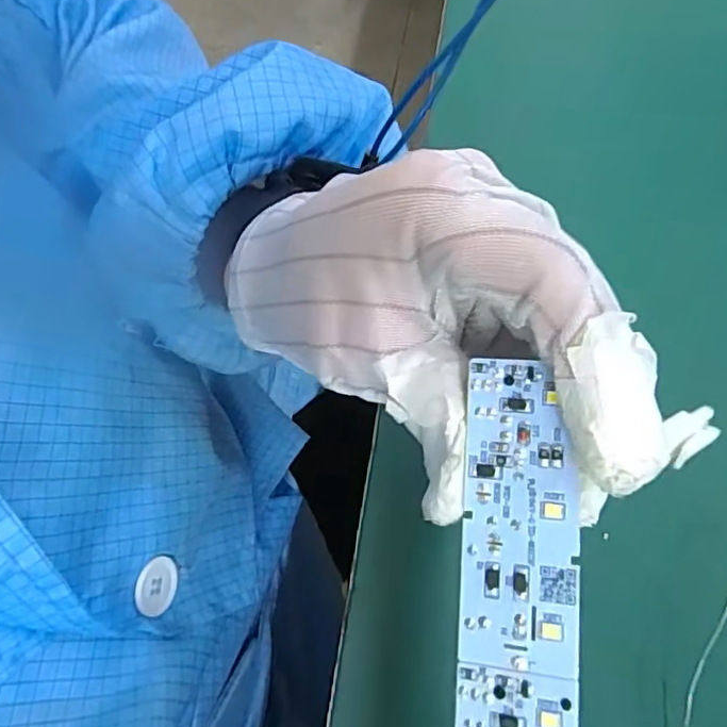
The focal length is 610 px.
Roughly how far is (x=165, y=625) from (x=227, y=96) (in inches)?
7.15

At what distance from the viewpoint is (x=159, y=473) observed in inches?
8.80

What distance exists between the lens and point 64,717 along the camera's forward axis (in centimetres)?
18.9

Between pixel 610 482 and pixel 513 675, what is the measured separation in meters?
0.045

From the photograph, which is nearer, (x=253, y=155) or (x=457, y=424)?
(x=457, y=424)

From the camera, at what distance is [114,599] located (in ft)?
0.668

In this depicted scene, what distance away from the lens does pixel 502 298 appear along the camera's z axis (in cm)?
13.1

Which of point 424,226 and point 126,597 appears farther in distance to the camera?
point 126,597

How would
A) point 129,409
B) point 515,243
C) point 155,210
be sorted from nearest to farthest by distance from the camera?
point 515,243
point 155,210
point 129,409

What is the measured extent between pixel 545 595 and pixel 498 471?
0.026m

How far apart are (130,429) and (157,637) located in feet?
0.243

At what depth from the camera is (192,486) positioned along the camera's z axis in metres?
0.236

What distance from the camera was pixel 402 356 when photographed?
15.0 cm

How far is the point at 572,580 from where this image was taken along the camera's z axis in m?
0.130

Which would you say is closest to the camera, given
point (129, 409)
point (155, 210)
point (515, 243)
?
point (515, 243)

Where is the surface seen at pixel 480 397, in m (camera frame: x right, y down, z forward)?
(0.026, 0.007, 0.139)

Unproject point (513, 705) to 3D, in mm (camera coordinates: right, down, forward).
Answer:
(30, 69, 130)

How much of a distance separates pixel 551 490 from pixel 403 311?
5.2 centimetres

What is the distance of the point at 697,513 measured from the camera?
0.805 feet

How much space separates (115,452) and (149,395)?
0.026 meters

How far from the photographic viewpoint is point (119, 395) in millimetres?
207

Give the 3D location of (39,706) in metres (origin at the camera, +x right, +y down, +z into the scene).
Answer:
(-0.097, 0.101, 0.186)

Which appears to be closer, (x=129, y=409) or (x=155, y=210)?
(x=155, y=210)
